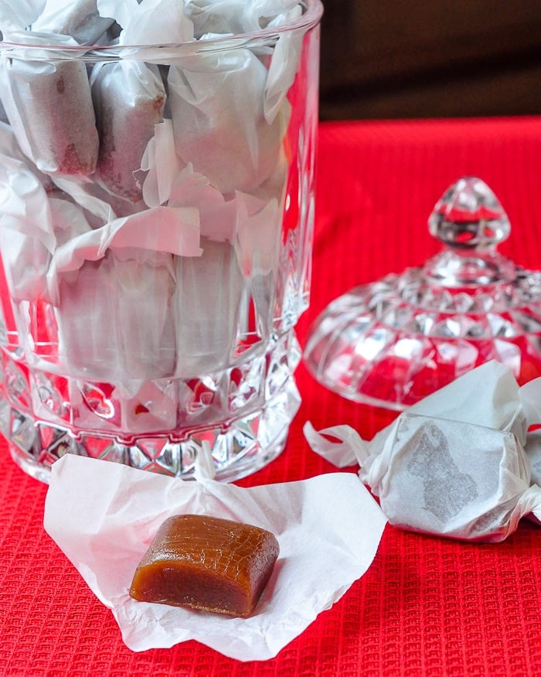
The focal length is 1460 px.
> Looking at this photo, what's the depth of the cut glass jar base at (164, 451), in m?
Looks like 0.396 m.
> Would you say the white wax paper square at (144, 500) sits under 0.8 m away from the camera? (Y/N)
Y.
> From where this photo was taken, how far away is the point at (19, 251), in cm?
37.1 cm, roughly.
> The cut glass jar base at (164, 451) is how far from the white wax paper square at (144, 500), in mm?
My estimate is 30 mm.
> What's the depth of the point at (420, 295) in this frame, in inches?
Maybe 18.3 in.
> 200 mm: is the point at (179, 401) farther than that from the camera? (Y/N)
Y.
